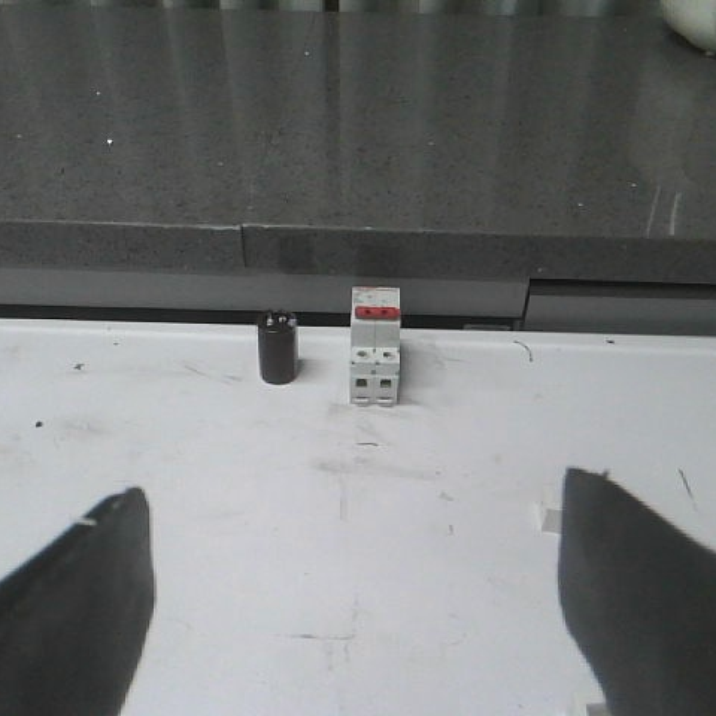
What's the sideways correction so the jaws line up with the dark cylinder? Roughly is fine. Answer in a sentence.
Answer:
Laterally, the dark cylinder lies away from the gripper tips by 57mm to the left.
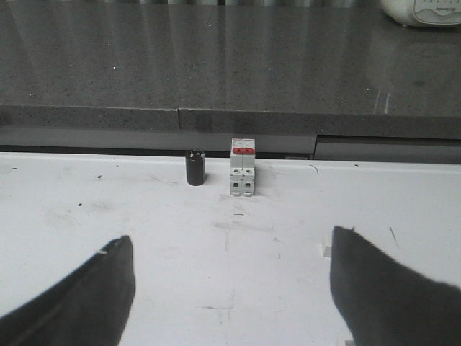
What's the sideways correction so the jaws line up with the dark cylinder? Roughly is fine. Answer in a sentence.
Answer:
Laterally, the dark cylinder lies away from the gripper tips by 56mm to the left.
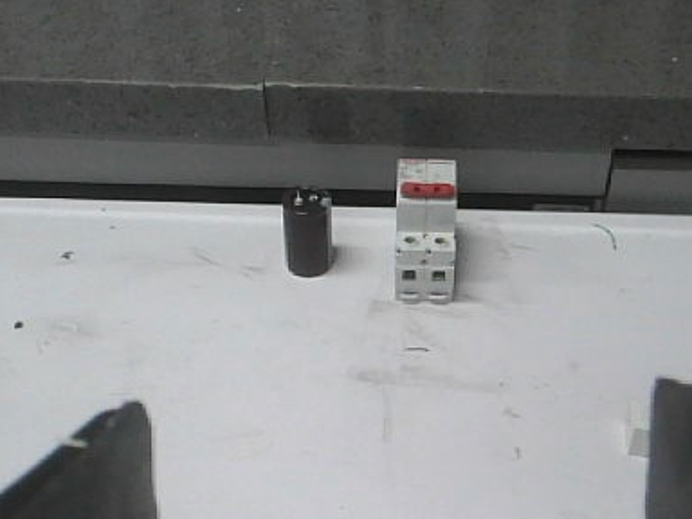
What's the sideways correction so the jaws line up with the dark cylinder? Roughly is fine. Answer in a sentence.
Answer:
Laterally, the dark cylinder lies away from the gripper tips by 56mm to the left.
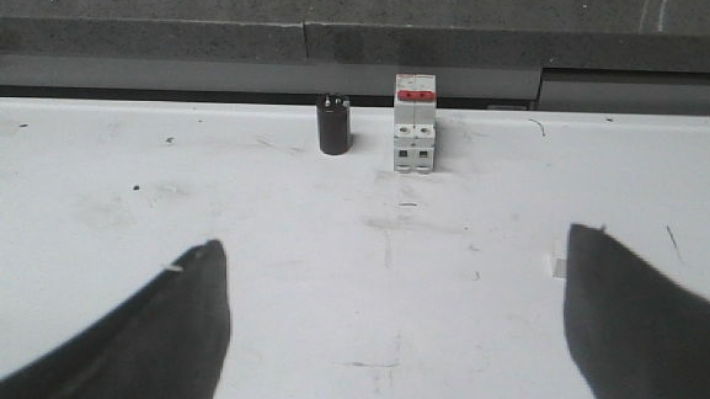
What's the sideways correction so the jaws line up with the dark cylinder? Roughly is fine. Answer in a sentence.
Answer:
Laterally, the dark cylinder lies away from the gripper tips by 56mm to the left.
